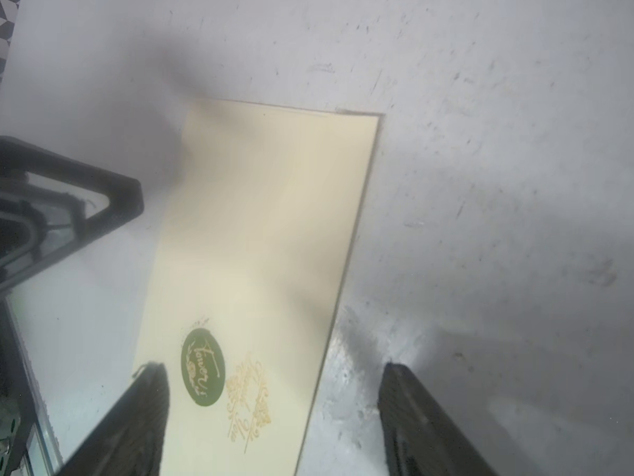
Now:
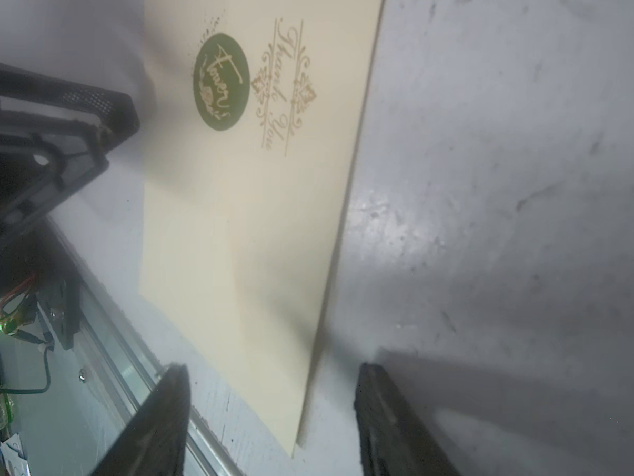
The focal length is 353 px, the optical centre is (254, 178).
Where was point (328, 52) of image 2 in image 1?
[278, 413]
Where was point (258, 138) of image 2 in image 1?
[222, 431]
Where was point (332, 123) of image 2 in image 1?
[273, 463]
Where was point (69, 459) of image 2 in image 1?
out of view
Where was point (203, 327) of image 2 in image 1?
out of view
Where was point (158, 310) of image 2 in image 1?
out of view
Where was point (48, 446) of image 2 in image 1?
out of view
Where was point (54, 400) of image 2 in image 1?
out of view
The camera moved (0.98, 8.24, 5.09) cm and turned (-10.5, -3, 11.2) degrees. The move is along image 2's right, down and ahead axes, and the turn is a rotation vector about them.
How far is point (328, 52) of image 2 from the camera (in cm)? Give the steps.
In image 1: (278, 413)
Lens distortion: small, but non-square pixels can throw off triangulation
Depth by eye ≈ 9.1 cm
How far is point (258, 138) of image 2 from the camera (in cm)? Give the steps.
In image 1: (222, 431)
Lens distortion: small, but non-square pixels can throw off triangulation
Depth by eye ≈ 11.2 cm
